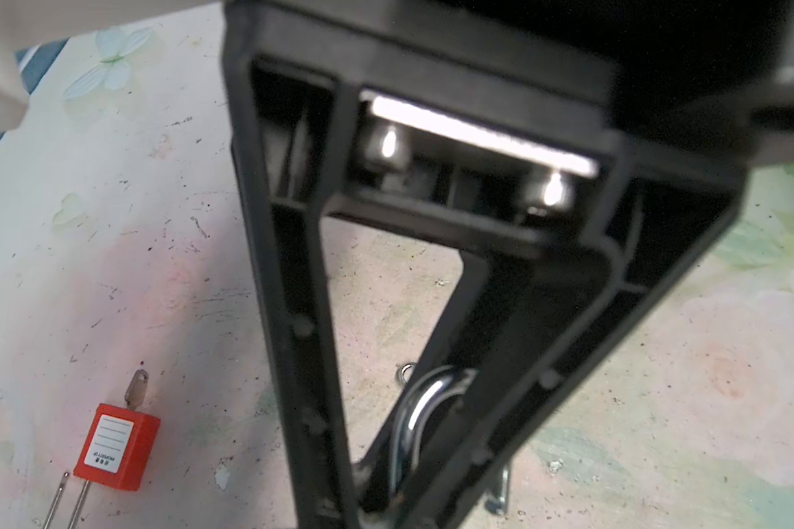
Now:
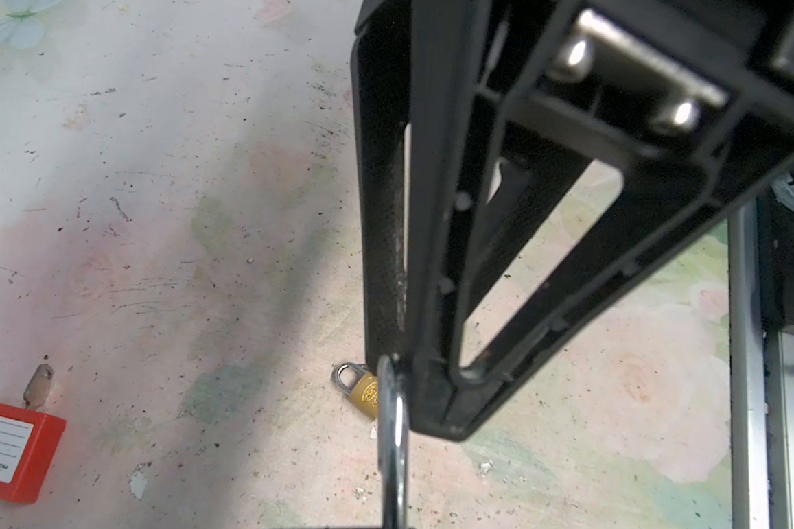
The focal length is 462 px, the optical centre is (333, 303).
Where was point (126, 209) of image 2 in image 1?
[204, 227]
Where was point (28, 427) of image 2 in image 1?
[129, 425]
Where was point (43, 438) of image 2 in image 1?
[142, 435]
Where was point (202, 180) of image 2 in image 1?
hidden
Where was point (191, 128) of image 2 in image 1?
hidden
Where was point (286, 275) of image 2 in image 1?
[350, 279]
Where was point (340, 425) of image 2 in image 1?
hidden
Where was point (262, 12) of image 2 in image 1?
hidden
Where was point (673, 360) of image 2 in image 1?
[770, 352]
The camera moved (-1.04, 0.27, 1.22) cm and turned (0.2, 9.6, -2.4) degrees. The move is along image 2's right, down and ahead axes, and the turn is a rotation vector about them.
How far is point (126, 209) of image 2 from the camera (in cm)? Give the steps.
Same point in image 1: (204, 227)
Lens distortion: small
Corrected for the turn = (204, 227) rotated by (-0.2, -9.6, 2.4) degrees = (119, 217)
Shift in y = 217 - 209 = 8 px, too small to triangulate
Estimated depth ≈ 34.6 cm
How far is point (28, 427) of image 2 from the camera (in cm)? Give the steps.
Same point in image 1: (129, 425)
Lens distortion: small, but non-square pixels can throw off triangulation
Estimated depth ≈ 26.3 cm
